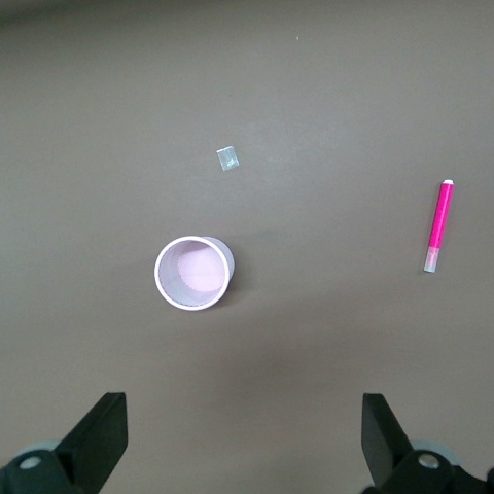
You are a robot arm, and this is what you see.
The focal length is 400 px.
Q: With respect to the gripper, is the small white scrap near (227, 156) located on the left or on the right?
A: Left.
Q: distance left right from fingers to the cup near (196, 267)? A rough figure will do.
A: Probably 95 mm to the left.
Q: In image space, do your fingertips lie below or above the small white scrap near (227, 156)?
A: The fingertips appear below the small white scrap near (227, 156) in the frame.
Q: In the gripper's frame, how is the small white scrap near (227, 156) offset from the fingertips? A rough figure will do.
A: Move the gripper 50 mm to the left, 159 mm up and 407 mm forward.
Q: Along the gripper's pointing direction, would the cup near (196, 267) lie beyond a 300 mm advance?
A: Yes
